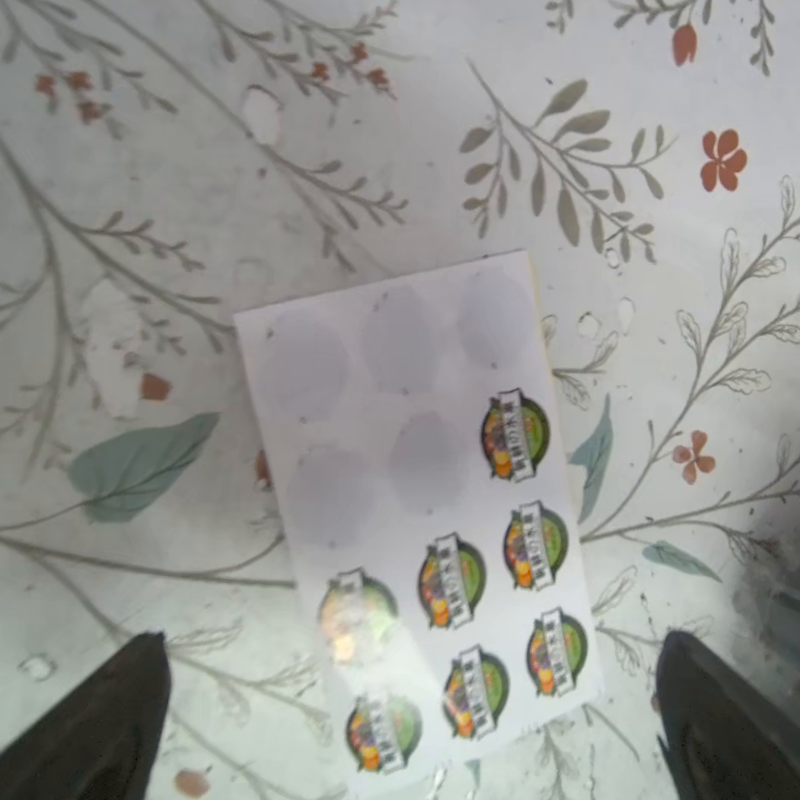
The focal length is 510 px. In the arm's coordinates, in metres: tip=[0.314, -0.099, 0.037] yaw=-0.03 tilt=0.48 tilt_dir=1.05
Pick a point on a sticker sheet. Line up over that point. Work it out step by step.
Sticker sheet: pixel (409, 470)
Spot straight below the gripper: (394, 580)
Offset right in the image ≈ 0.003 m
Offset up in the image ≈ 0.025 m
Image right, in the arm's axes = (cos(yaw), sin(yaw)) = (cos(-0.03), sin(-0.03)) = (1.000, -0.030)
Image up, in the arm's axes = (-sin(yaw), cos(yaw)) = (0.030, 1.000)
Move = offset right * image right + offset up * image up = 0.003 * (1.000, -0.030) + 0.025 * (0.030, 1.000) = (0.004, 0.025) m
Goal = tip + move = (0.314, -0.099) + (0.004, 0.025) = (0.318, -0.074) m
Length of the move = sqrt(0.004^2 + 0.025^2) = 0.025 m
Lined up to begin with (within 0.02 m)? 0.025 >= 0.02, so no
